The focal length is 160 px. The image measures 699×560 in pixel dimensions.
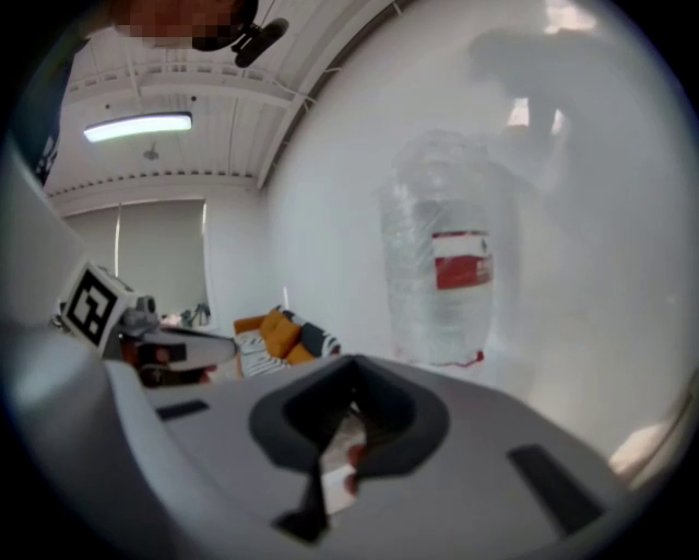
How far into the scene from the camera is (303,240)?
132.7 centimetres

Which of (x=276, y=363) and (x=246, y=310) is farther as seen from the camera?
(x=246, y=310)

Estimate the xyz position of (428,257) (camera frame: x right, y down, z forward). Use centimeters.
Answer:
(12.4, -2.9, 26.8)

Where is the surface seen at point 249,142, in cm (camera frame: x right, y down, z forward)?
(-138.8, -170.0, 154.4)

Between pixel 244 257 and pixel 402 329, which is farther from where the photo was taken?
pixel 244 257

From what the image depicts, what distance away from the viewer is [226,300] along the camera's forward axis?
2.155 metres

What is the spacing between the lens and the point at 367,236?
0.741 metres

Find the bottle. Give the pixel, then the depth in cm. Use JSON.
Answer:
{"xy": [442, 272], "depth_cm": 25.7}

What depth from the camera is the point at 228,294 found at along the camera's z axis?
7.140 ft

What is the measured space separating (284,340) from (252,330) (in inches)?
36.80

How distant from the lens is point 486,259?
254 mm

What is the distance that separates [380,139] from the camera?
600 mm

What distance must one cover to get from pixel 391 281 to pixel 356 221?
0.520 m

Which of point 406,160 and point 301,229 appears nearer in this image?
point 406,160

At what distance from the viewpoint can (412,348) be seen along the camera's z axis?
33.0 centimetres

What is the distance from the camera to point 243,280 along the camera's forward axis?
7.536ft

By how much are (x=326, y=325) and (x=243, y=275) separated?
1988 mm

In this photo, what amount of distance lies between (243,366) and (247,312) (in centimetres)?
148.0
